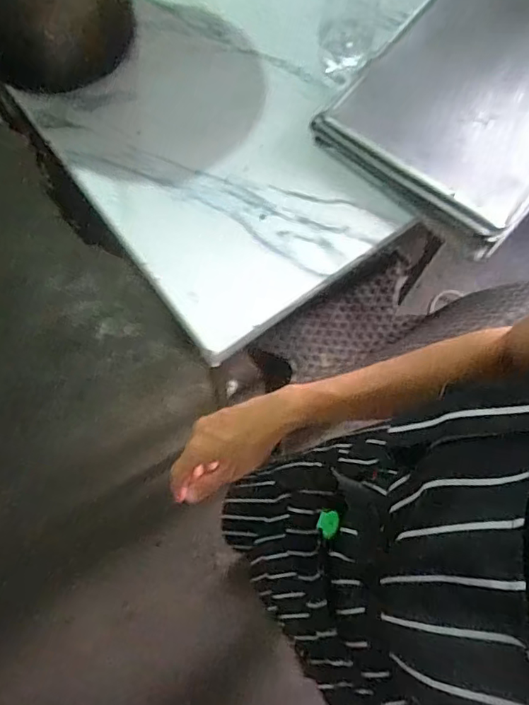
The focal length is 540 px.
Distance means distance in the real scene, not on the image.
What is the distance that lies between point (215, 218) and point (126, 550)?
881 millimetres

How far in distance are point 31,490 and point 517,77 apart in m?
1.317

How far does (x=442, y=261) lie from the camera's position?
60.45 inches

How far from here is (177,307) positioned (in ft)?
2.551

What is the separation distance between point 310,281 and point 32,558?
38.84 inches

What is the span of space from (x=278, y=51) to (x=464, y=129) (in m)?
0.457

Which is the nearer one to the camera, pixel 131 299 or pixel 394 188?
pixel 394 188

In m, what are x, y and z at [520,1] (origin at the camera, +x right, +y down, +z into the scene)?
(0.446, -0.618, 0.945)

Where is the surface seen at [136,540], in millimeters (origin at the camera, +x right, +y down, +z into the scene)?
(-312, 453, 1316)

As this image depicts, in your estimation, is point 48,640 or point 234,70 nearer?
point 234,70

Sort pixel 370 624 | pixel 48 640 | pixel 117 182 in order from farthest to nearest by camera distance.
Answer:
1. pixel 48 640
2. pixel 117 182
3. pixel 370 624

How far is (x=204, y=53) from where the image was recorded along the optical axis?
0.914 meters

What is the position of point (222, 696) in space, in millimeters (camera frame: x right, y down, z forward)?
(-97, 763, 1236)

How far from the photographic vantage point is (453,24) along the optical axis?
0.911m

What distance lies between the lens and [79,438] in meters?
1.393

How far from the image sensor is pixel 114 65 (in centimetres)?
88.3

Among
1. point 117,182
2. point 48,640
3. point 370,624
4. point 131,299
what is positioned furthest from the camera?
point 131,299

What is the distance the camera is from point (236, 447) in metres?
0.472

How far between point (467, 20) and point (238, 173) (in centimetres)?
48.7

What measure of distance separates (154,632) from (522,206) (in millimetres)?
1165

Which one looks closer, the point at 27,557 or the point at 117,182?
the point at 117,182

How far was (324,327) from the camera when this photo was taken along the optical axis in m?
1.068

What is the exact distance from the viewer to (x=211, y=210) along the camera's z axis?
81.7cm
